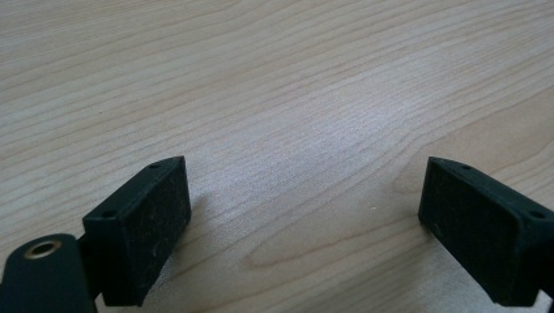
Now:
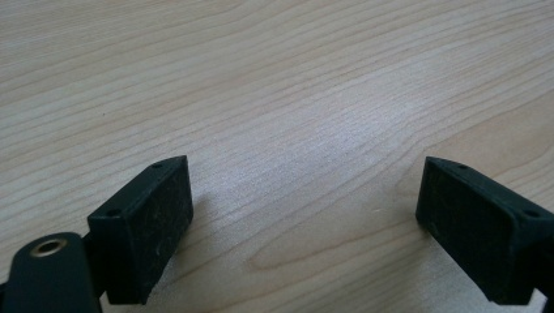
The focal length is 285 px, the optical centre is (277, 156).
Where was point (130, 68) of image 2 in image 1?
[126, 66]
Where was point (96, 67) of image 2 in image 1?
[92, 65]
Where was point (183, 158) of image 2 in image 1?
[180, 158]
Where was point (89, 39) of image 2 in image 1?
[86, 38]
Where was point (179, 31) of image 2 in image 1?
[176, 30]
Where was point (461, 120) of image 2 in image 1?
[459, 118]
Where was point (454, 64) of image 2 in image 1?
[451, 62]
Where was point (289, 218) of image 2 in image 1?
[286, 216]
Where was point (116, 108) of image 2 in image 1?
[113, 107]
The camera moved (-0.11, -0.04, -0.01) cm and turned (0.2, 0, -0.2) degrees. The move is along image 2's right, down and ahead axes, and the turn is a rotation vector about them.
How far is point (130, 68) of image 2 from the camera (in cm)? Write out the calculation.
Match in image 1: (126, 66)
Lens distortion: small
With the camera's turn undone = (126, 66) rotated by (-0.2, 0, 0.2) degrees = (126, 67)
Parallax in x = 126 - 130 = -4 px, too small to triangulate
Depth by eye ≈ 13.6 cm
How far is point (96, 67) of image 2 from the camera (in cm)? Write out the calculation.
Match in image 1: (92, 65)
Lens distortion: small
With the camera's turn undone = (92, 65) rotated by (-0.2, 0, 0.2) degrees = (93, 65)
Parallax in x = 93 - 96 = -3 px, too small to triangulate
Depth by eye ≈ 13.6 cm
